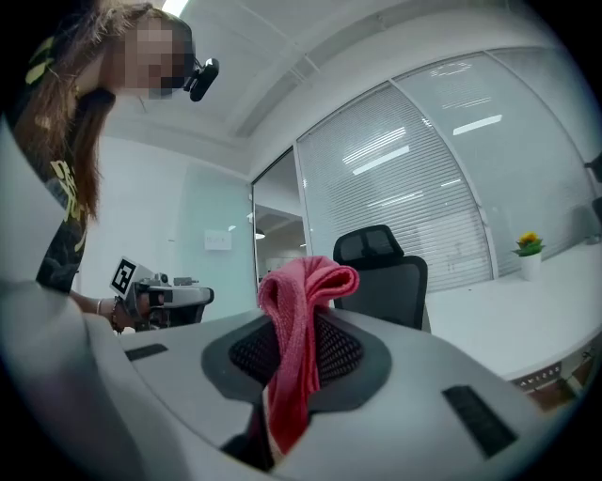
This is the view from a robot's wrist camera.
- Check whether point 256,258 lies at a greater depth than point 338,124. Return a boolean.
= True
- i need the depth for the pink cloth at pixel 299,311
Measure in inches. Round it.
= 3
- what is distance of point 325,249 to the camera
Measure in inches. Round it.
= 41
- From where this photo was taken, how far away is point 357,243, in inches? Round it.
= 28
- Estimate how far from the lens point 189,243 is. Measure in inches. Round it.
= 46
